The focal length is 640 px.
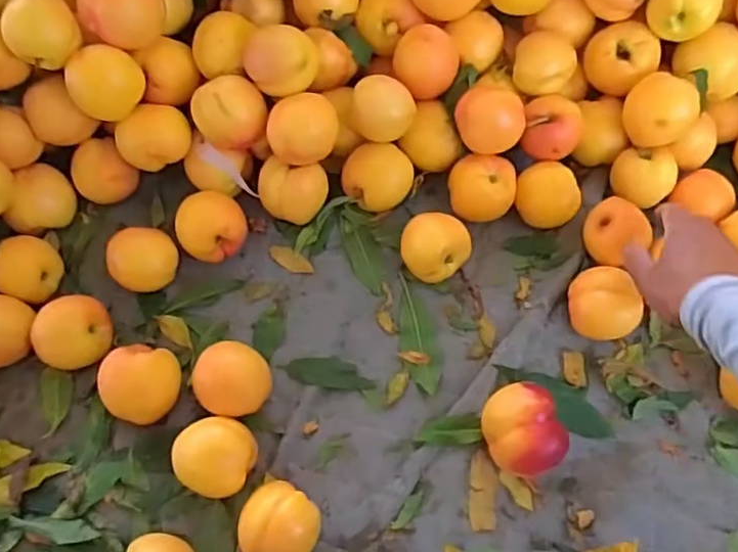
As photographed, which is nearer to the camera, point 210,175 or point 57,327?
point 57,327

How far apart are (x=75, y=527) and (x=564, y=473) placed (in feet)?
1.320

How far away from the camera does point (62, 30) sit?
525 millimetres

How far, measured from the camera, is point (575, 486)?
52.7 centimetres

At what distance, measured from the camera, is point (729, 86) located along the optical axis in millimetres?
592

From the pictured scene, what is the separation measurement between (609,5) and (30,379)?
62.4 centimetres

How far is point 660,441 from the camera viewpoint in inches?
21.09

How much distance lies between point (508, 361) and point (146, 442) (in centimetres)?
32.0

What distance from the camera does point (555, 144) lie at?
0.588 metres

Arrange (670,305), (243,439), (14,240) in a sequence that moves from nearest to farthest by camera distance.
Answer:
(670,305)
(243,439)
(14,240)

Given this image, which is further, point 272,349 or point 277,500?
point 272,349

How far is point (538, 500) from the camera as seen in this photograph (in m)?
0.523

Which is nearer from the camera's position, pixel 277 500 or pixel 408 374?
pixel 277 500

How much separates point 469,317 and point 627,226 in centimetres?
16.1

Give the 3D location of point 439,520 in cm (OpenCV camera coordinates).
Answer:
(5.8, 20.1, 52.2)

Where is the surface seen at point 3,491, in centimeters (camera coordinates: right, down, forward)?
(-30.5, 18.0, 53.1)

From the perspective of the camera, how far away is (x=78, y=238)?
0.610 metres

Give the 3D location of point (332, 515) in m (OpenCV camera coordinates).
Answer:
(-0.030, 0.198, 0.525)

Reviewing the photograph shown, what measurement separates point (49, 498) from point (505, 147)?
496mm

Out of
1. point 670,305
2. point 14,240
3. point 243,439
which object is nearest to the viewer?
point 670,305

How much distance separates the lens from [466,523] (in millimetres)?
520

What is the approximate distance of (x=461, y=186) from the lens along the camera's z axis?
59.0 centimetres

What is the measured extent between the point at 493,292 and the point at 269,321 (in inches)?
8.26
